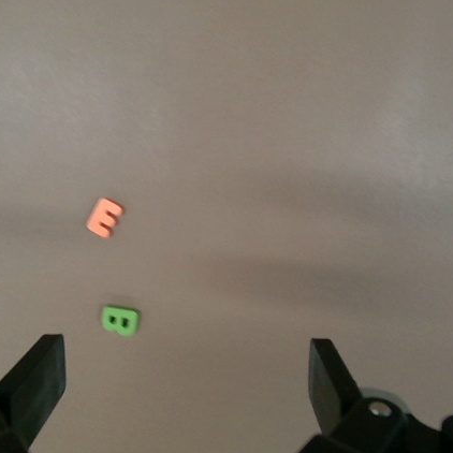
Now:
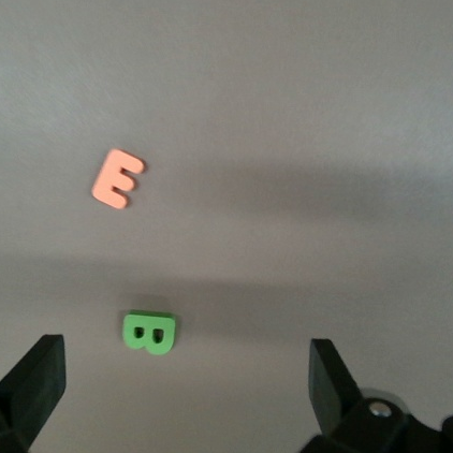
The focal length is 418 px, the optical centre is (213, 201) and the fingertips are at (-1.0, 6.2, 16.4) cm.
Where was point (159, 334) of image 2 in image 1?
[127, 322]
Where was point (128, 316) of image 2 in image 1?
[105, 307]
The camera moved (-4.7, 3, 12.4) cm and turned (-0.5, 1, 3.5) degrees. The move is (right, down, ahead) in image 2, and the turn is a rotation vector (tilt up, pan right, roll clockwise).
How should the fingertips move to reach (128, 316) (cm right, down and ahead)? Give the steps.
In image 1: (105, 307)
Lens distortion: small
With the camera's turn undone = (105, 307) rotated by (0.5, -1, -3.5) degrees = (104, 310)
Disparity in x = 104 - 128 = -24 px
Pixels from centre = 104 - 213 = -109 px
Depth = (focal length · move right - pixels from centre · move ahead) / disparity = (418 · (-4.7) - (-109) · 12.4) / (-24) = (-1964.6 - (-1351.6)) / (-24) = -613 / (-24) = 25.5 cm
Right of the camera = (x - centre x) · depth / focal length = (128 - 213) · 25.5 / 418 = -5.2 cm
Down from the camera = (y - centre y) · depth / focal length = (316 - 201) · 25.5 / 418 = 7.0 cm
Offset = (right, down, depth) - fingertips = (-5.2, 7.0, 25.5) - (-1.0, 6.2, 16.4) = (-4.2, 0.8, 9.1) cm
If I closed now, would that point be between the fingertips? no
